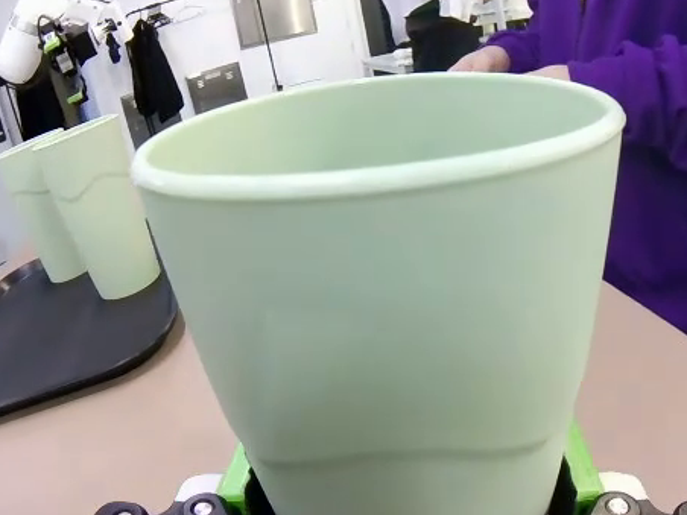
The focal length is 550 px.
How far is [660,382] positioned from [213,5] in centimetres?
416.2

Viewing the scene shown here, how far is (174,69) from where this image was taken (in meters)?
3.82

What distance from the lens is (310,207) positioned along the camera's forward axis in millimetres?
58

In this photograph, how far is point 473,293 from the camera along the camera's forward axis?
0.209 ft

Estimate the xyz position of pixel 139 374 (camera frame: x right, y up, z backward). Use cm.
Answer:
(-14.7, -8.2, -37.0)

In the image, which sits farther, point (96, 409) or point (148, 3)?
point (148, 3)

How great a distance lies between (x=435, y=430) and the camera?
0.08m

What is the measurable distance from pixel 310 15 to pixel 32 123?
222.8 cm

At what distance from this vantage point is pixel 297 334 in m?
0.07

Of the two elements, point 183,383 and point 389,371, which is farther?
point 183,383

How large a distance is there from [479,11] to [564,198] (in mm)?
2958

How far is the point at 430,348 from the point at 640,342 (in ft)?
0.87

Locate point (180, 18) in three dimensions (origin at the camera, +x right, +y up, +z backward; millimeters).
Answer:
(-1240, 1754, -3721)

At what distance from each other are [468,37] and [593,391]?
7.175 ft

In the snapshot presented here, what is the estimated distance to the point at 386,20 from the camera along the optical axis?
414.0 cm

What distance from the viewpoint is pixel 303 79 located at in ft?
13.43

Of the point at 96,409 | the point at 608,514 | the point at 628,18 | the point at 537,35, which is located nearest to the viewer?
the point at 608,514

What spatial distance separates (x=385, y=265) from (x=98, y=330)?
0.44m

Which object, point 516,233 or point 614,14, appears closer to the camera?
point 516,233

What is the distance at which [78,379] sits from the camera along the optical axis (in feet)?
1.19

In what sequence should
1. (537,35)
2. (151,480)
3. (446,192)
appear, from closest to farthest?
1. (446,192)
2. (151,480)
3. (537,35)

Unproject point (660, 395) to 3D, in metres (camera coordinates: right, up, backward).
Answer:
(0.157, -0.069, -0.238)

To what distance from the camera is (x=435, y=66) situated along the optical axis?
226.0 cm
